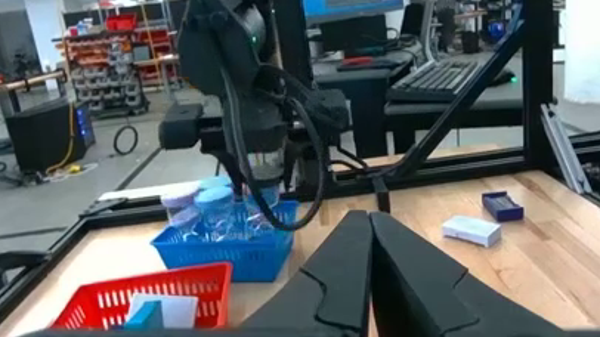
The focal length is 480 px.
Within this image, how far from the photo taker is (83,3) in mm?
4417

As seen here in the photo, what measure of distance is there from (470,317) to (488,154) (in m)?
0.769

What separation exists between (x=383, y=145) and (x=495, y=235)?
55.1 cm

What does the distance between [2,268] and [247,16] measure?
483 mm

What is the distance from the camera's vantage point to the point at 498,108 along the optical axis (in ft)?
2.777

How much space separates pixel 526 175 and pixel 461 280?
2.364ft

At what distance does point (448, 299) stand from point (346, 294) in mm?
14

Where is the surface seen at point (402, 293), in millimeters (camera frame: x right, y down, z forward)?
(16, 19, 74)

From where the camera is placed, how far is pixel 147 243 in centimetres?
67.5

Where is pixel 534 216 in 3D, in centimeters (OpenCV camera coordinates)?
(29.3, 6.0, 58.5)

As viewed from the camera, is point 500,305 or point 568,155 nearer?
point 500,305

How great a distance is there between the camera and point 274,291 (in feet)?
1.717

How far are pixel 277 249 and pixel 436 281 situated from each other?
18.68 inches

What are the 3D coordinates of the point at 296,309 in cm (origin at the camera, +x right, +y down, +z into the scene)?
(0.0, 1.8, 6.3)

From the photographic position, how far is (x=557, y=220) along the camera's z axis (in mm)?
569

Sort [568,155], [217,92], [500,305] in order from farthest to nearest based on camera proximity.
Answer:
[568,155] → [217,92] → [500,305]

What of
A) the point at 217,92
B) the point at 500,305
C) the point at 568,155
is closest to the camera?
the point at 500,305

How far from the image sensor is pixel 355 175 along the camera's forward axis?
78.8cm

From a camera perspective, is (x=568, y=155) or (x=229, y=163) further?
(x=568, y=155)

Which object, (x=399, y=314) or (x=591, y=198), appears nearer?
(x=399, y=314)

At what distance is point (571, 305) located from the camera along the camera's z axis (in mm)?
423

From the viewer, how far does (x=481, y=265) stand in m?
0.503

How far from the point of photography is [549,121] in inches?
27.50
